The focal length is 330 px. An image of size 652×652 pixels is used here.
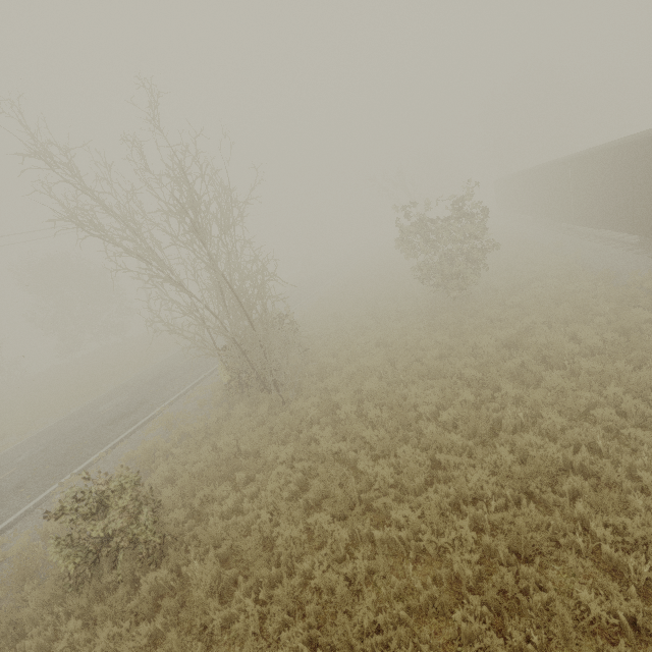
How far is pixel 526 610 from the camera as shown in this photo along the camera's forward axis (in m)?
4.38

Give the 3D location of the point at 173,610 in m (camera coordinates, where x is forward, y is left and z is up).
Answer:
(5.70, 2.66, -4.98)

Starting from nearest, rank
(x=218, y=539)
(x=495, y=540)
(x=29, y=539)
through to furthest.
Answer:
(x=495, y=540), (x=218, y=539), (x=29, y=539)

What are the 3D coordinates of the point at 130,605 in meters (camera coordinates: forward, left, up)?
(6.05, 3.62, -5.19)

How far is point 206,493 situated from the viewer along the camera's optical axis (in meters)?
7.95

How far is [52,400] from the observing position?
2233 centimetres

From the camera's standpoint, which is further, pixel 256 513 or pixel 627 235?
pixel 627 235

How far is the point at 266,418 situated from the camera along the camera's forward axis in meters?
10.8

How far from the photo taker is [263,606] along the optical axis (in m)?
5.55

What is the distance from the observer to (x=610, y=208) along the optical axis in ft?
49.6

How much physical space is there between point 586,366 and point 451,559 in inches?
248

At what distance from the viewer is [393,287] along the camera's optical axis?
23141mm

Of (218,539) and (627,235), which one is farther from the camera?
(627,235)

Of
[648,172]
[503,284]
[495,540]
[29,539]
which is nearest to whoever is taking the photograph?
[495,540]

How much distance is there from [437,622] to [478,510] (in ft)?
6.41

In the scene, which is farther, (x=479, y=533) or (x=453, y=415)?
(x=453, y=415)

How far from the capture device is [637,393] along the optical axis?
724cm

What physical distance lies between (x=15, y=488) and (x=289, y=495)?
1060cm

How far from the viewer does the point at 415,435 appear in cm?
837

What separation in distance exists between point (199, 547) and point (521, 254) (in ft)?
80.2
